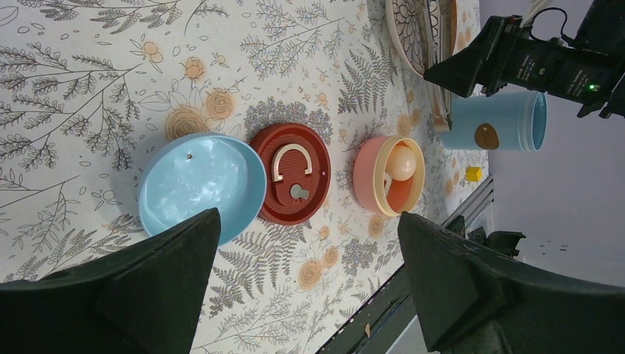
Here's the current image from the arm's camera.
For the salmon-pink bowl at (385, 200) to get to the dark red round lid, it must be dragged across the image to the left.
Considering only the image's vertical axis, the way the dark red round lid lies from the salmon-pink bowl at (385, 200) is up.
